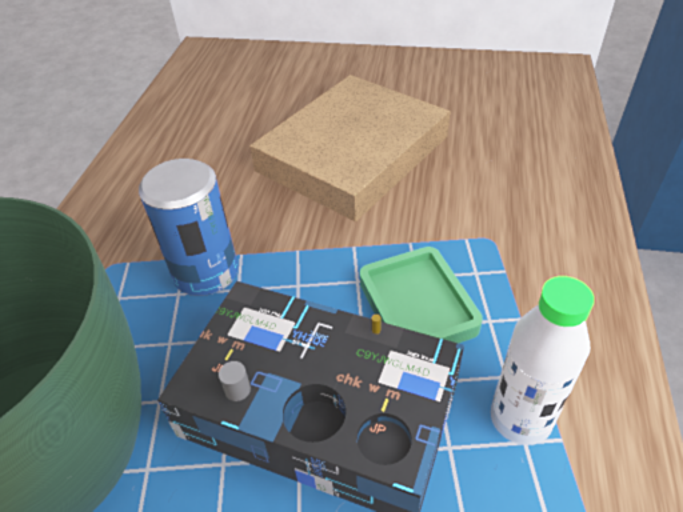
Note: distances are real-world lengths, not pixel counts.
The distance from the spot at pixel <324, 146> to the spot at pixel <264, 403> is 34.0 cm.
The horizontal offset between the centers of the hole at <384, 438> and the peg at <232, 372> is 11.3 cm.
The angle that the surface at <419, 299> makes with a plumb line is 90°.
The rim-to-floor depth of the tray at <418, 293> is 1.0 cm.
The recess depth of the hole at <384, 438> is 1.1 cm.
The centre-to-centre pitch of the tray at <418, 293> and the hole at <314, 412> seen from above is 16.5 cm.
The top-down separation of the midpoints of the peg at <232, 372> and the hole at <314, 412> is 6.0 cm.
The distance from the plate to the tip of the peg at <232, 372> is 2.3 cm.
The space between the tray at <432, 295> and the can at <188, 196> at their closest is 12.4 cm.
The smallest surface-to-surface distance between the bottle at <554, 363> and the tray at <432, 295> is 5.7 cm.
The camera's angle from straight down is 43°.
